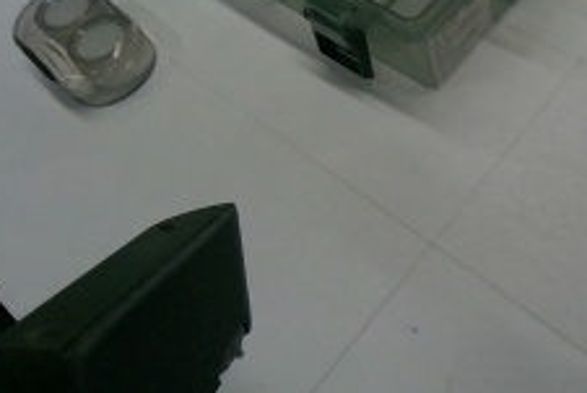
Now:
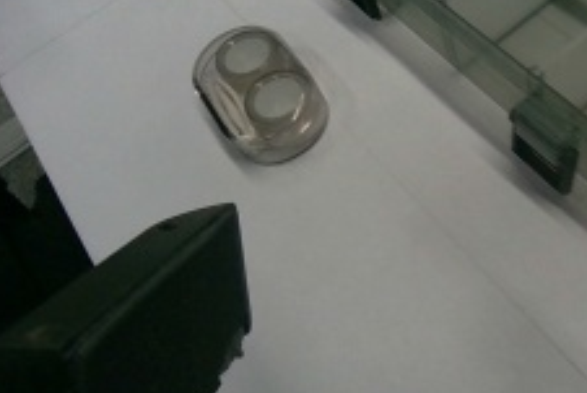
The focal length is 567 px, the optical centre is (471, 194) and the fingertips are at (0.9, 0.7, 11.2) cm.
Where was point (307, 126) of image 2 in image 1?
[131, 62]
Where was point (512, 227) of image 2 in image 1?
[328, 116]
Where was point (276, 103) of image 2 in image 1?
[98, 45]
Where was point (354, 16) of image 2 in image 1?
out of view
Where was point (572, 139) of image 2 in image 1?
[358, 21]
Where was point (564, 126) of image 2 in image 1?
[343, 6]
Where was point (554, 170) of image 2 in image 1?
[353, 57]
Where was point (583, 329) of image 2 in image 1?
[393, 183]
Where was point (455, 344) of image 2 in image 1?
[286, 217]
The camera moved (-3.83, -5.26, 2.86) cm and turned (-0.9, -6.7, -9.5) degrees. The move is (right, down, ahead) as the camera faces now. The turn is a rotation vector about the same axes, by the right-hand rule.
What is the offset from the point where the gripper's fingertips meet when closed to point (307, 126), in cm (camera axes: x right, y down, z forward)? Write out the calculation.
Same point in image 1: (131, 62)
Lens distortion: small
Corrected for the turn = (131, 62) rotated by (0.9, 6.7, 9.5) degrees = (239, 14)
Shift in y = 14 − 126 = -112 px
Pixels from centre = 14 − 194 = -180 px
Depth = (focal length × move down − pixels from centre × move ahead) ÷ shift = (567 × (-5.26) − (-180) × 2.86) ÷ (-112) = (-2982.42 − (-514.8)) ÷ (-112) = -2467.62 ÷ (-112) = 22.0 cm
Right of the camera = (x − centre x) × depth ÷ focal length = (307 − 471) × 22.0 ÷ 567 = -6.4 cm
Down from the camera = (y − centre y) × depth ÷ focal length = (126 − 194) × 22.0 ÷ 567 = -2.6 cm
Offset = (right, down, depth) − fingertips = (-6.4, -2.6, 22.0) − (0.9, 0.7, 11.2) = (-7.3, -3.3, 10.8) cm
Would closing now pinch that exact spot? no
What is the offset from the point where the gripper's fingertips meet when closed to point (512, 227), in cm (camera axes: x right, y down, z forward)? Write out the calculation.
Same point in image 1: (328, 116)
Lens distortion: small
Corrected for the turn = (328, 116) rotated by (0.9, 6.7, 9.5) degrees = (411, 92)
Shift in y = 92 − 227 = -135 px
Pixels from centre = 92 − 194 = -102 px
Depth = (focal length × move down − pixels from centre × move ahead) ÷ shift = (567 × (-5.26) − (-102) × 2.86) ÷ (-135) = (-2982.42 − (-291.72)) ÷ (-135) = -2690.7 ÷ (-135) = 19.9 cm
Right of the camera = (x − centre x) × depth ÷ focal length = (512 − 471) × 19.9 ÷ 567 = 1.4 cm
Down from the camera = (y − centre y) × depth ÷ focal length = (227 − 194) × 19.9 ÷ 567 = 1.2 cm
Offset = (right, down, depth) − fingertips = (1.4, 1.2, 19.9) − (0.9, 0.7, 11.2) = (0.5, 0.5, 8.7) cm
Would closing now pinch that exact spot? no
